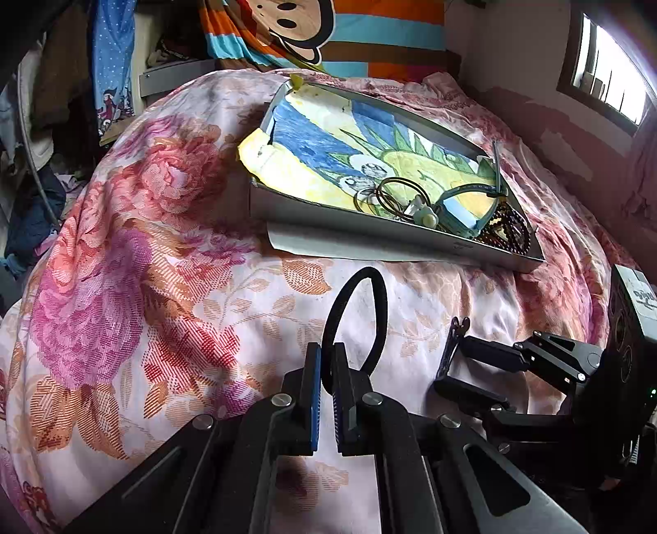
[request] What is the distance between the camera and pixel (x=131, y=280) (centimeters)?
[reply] 13 centimetres
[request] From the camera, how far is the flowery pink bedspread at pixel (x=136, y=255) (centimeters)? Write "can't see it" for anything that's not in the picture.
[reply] 13 centimetres
